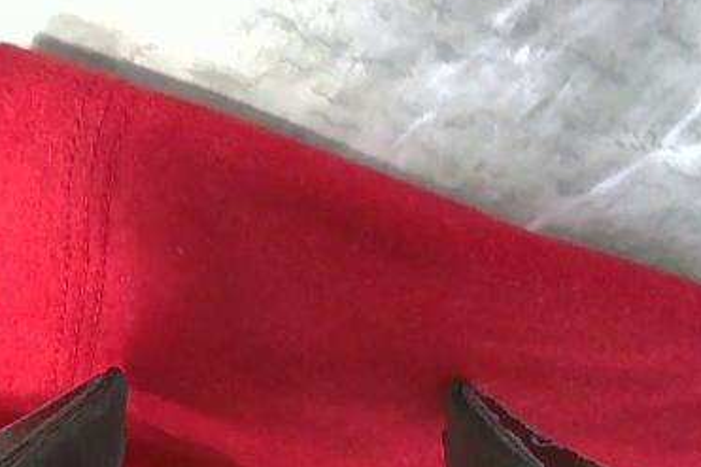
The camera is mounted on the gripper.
The straight-line distance between the gripper tips and the red cloth at pixel (288,301) is 2.0 cm.
